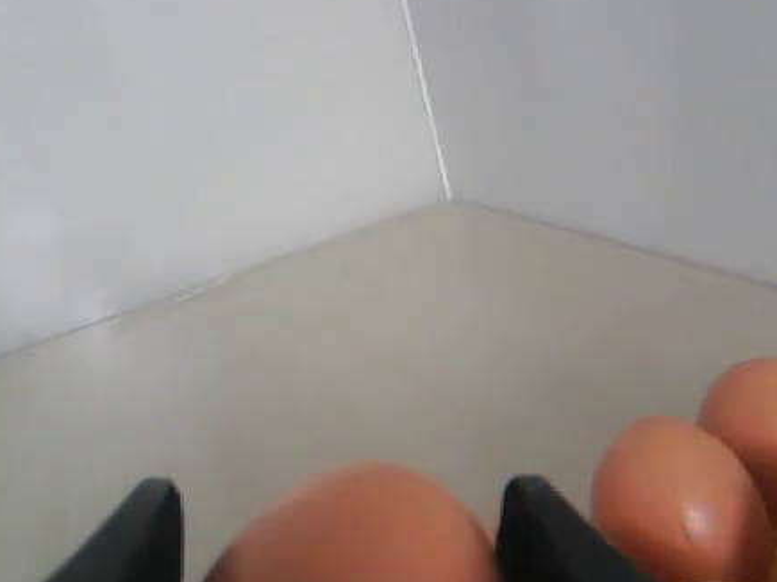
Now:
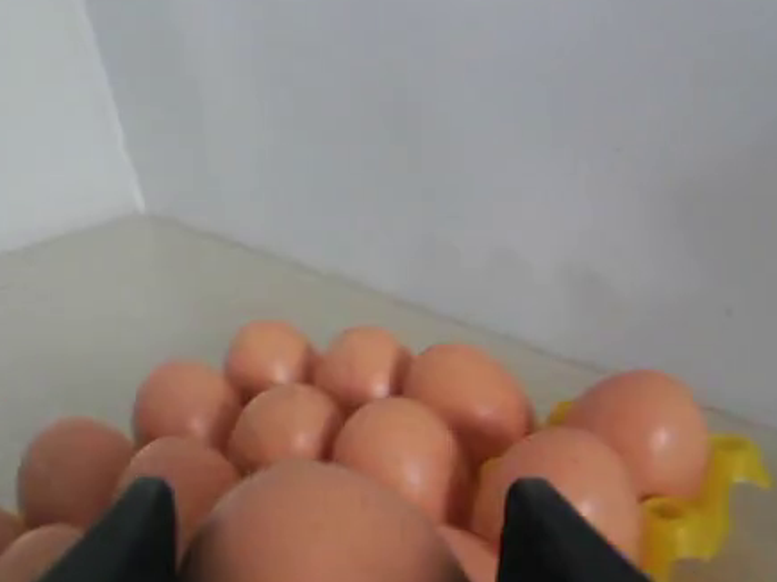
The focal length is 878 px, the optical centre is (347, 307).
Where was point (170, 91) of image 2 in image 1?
[502, 61]
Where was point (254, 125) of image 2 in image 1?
[622, 91]
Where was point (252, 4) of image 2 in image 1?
out of view
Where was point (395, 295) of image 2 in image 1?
out of view
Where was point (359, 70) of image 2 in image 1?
out of view
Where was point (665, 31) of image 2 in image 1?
out of view
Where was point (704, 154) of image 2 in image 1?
out of view
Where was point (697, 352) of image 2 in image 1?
out of view
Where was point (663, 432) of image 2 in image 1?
out of view
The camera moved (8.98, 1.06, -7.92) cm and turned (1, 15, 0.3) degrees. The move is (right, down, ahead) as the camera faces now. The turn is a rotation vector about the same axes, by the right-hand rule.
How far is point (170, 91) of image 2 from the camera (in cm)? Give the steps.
Match in image 1: (502, 61)
Lens distortion: small
Corrected for the turn = (502, 61) rotated by (-1, -15, -0.3) degrees = (269, 80)
Shift in x = 269 - 170 = 99 px
Pixels from centre = 269 - 347 = -78 px
Depth = (focal length * move right - pixels from centre * move ahead) / shift = (878 * 8.98 - (-78) * (-7.92)) / 99 = (7884.44 - 617.76) / 99 = 7266.68 / 99 = 73.4 cm
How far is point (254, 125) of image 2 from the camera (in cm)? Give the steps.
Match in image 1: (622, 91)
Lens distortion: small
Corrected for the turn = (622, 91) rotated by (-1, -15, -0.3) degrees = (382, 116)
Shift in x = 382 - 254 = 128 px
Pixels from centre = 382 - 347 = 35 px
Depth = (focal length * move right - pixels from centre * move ahead) / shift = (878 * 8.98 - 35 * (-7.92)) / 128 = (7884.44 - (-277.2)) / 128 = 8161.64 / 128 = 63.8 cm
